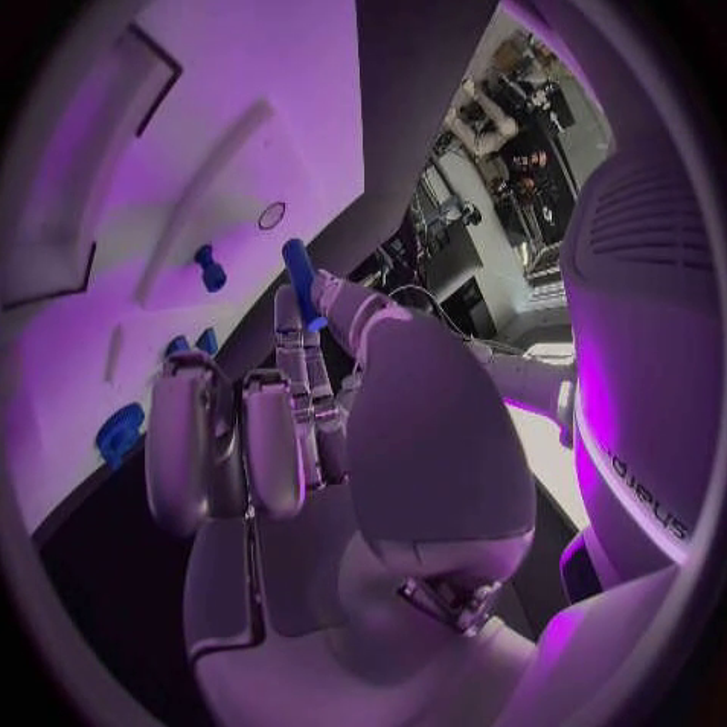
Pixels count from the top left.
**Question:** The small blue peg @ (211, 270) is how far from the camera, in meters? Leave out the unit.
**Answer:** 0.091

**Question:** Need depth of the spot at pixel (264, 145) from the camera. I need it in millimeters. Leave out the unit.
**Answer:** 70

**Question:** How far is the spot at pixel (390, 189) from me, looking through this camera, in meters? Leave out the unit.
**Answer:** 0.257

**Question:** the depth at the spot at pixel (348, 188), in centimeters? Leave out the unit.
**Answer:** 17.4

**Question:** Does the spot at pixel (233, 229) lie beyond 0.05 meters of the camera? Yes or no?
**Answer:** yes

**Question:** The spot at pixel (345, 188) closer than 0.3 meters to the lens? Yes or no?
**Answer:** yes

